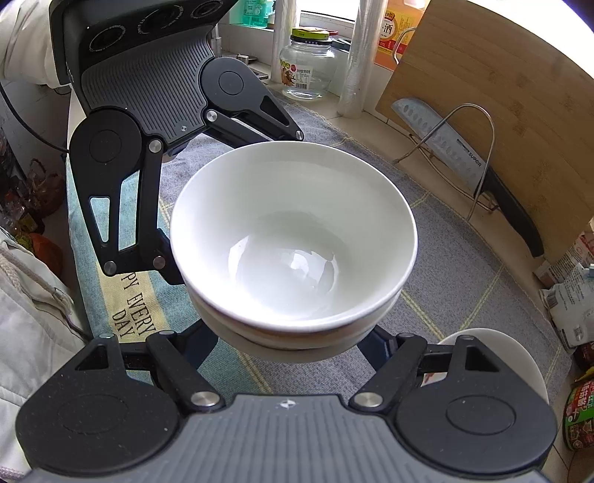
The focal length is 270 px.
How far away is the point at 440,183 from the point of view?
0.369m

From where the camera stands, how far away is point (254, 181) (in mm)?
142

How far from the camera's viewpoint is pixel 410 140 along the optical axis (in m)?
0.444

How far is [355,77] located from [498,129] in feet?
0.858

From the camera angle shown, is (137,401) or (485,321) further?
(485,321)

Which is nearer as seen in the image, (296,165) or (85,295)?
(296,165)

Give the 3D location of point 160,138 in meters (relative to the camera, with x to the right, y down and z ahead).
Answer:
(-0.069, -0.063, 0.131)

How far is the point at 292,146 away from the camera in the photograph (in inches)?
5.38

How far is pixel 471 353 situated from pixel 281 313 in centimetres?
8.7

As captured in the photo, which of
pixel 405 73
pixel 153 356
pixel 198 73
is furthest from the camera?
pixel 405 73

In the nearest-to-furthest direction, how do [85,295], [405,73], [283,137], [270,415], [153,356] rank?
[270,415], [153,356], [283,137], [85,295], [405,73]

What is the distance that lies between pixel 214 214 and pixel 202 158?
0.856 ft

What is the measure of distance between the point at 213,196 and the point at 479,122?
1.136 feet

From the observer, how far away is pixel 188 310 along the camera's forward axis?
0.752ft

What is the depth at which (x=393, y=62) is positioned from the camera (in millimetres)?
389

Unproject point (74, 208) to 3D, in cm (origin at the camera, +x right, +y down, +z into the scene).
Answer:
(-28.1, -6.0, 28.2)

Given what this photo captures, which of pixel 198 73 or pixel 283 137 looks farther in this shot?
pixel 283 137

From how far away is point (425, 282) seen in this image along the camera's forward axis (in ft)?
0.867

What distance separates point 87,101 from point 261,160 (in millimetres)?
104

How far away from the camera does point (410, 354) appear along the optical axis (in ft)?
0.257

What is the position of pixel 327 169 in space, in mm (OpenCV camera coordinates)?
(21, -44, 140)

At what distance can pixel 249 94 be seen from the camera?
6.20 inches

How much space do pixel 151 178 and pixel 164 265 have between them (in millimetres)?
48
